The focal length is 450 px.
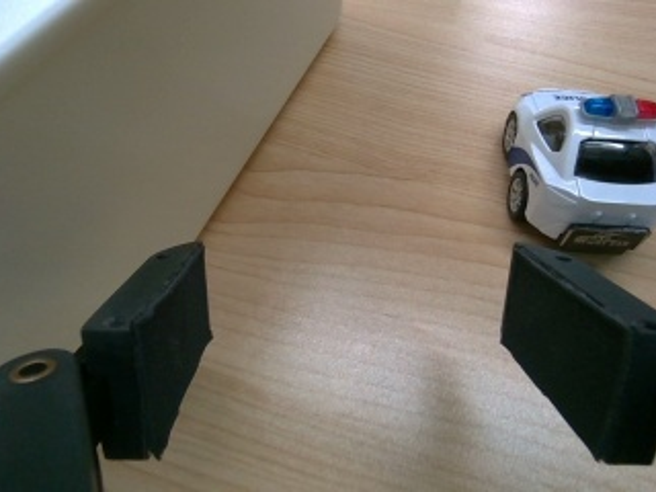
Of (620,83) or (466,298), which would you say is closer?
(466,298)

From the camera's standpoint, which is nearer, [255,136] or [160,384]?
[160,384]

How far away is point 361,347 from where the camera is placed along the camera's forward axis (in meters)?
0.131

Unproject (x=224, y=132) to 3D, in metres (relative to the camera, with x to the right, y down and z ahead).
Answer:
(-0.032, -0.035, 0.137)

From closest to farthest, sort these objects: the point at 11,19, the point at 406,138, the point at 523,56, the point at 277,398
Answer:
the point at 11,19
the point at 277,398
the point at 406,138
the point at 523,56

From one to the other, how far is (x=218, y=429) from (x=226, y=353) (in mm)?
21

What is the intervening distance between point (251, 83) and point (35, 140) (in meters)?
0.080

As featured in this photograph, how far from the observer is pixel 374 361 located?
12.9 centimetres

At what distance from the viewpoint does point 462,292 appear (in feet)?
0.461

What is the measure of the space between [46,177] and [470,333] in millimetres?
115

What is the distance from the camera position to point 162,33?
95 millimetres

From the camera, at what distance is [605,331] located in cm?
6.9

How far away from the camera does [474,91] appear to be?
0.188 m

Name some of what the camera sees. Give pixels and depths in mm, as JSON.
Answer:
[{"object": "car", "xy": [591, 165], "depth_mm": 130}]

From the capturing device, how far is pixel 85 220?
91 millimetres

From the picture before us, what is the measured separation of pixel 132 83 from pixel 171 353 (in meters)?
0.057

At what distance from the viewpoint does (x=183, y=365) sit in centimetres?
7.8

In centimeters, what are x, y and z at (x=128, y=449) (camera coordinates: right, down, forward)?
(-2.9, 3.0, 6.3)
